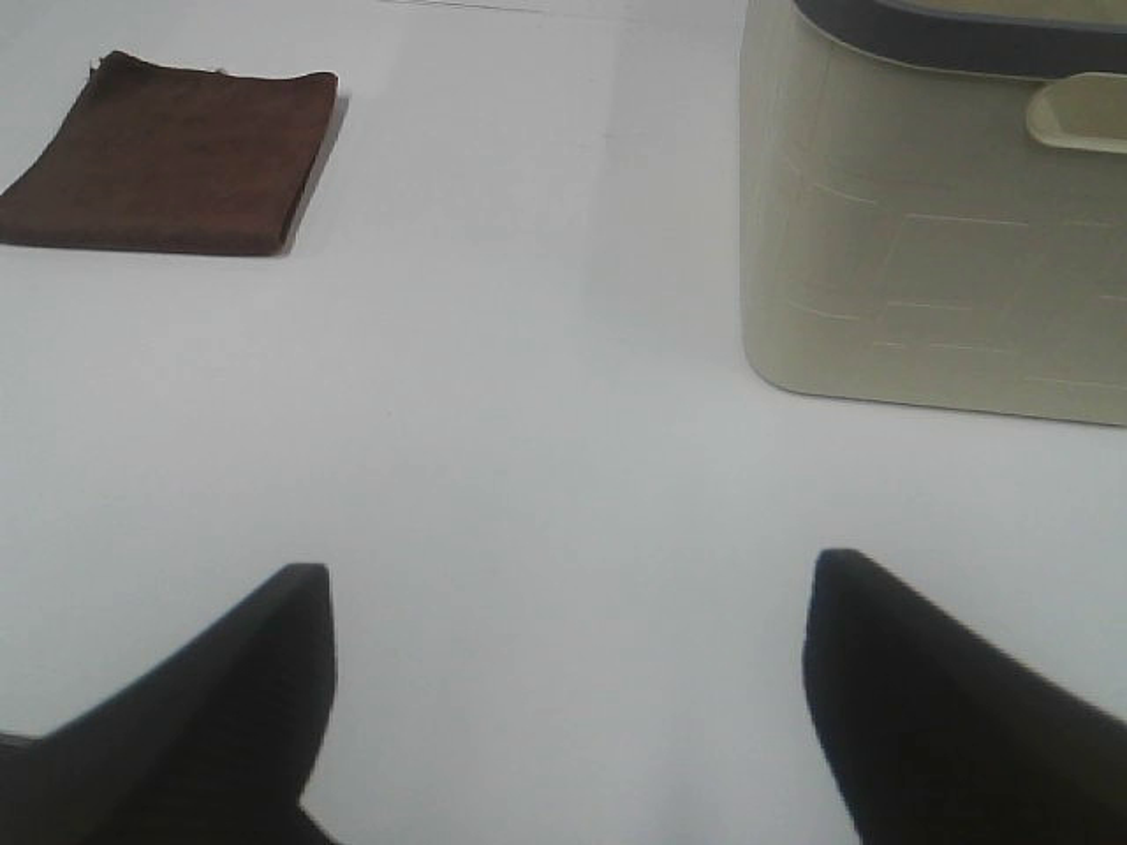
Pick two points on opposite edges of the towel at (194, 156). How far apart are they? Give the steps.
Real size ≈ 17.2 cm
Edge pixels: (45, 147), (325, 164)
Size in the image = √((325 - 45)² + (164 - 147)²) = 281 px
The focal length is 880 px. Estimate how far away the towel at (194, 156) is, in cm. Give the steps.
Distance = focal length · real size / size in the image = 880 · 17.2 / 281 = 53.9 cm
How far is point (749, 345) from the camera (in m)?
0.459
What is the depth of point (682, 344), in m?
0.476
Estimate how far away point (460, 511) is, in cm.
40.8
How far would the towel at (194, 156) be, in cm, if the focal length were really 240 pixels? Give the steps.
Distance = focal length · real size / size in the image = 240 · 17.2 / 281 = 14.7 cm
